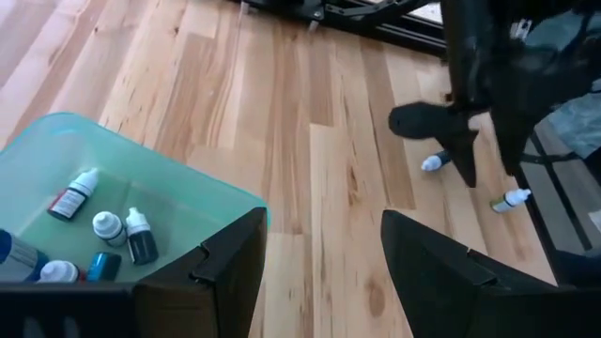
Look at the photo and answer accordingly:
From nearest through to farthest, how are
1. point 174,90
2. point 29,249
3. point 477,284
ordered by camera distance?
point 477,284
point 29,249
point 174,90

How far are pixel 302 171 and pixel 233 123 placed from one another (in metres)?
0.10

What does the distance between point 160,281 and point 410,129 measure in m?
0.29

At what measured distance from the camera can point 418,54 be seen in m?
0.53

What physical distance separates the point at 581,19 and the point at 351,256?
0.28m

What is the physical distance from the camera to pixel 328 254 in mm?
306

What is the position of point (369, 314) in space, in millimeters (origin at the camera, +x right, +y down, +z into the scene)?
(64, 135, 288)

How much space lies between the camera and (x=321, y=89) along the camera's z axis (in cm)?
41.8

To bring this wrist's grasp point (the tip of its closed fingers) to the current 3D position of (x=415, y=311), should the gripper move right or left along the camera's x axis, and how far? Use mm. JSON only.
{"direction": "right", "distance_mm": 21}

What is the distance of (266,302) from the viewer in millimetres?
268

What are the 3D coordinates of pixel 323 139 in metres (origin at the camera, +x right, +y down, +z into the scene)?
(0.026, -0.041, 0.377)

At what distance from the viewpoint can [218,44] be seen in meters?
0.40

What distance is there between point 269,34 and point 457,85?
0.893 feet

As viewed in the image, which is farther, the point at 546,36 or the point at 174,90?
the point at 174,90

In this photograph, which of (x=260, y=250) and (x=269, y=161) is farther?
(x=269, y=161)

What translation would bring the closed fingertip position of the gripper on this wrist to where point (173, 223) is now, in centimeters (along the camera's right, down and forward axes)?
(-12.8, 2.8, 16.7)

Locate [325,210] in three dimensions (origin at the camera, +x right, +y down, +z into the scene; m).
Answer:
(0.025, 0.041, 0.329)

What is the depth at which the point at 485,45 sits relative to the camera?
0.28 metres

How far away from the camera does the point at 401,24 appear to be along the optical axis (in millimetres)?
527

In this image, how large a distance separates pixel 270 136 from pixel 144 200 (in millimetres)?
150

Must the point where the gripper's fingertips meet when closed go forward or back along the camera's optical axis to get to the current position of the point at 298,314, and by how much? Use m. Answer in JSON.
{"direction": "forward", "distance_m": 0.160}

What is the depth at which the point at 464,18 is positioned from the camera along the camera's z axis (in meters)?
0.28

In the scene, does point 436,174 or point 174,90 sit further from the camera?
point 436,174

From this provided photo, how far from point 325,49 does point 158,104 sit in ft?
0.85

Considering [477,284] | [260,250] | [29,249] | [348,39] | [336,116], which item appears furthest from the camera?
[348,39]

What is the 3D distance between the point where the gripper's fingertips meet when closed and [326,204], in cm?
22.5

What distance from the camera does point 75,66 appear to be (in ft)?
1.07
